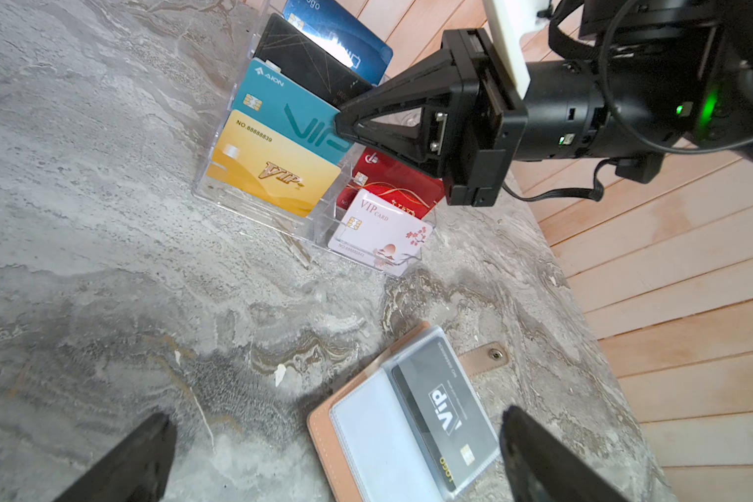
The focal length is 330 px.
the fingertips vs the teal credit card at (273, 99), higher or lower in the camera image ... lower
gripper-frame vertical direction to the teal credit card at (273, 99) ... up
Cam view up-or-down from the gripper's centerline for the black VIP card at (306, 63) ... up
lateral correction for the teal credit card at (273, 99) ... left
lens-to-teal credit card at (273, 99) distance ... 21.6 cm
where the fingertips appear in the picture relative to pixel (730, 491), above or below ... above
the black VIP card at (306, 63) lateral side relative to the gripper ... left
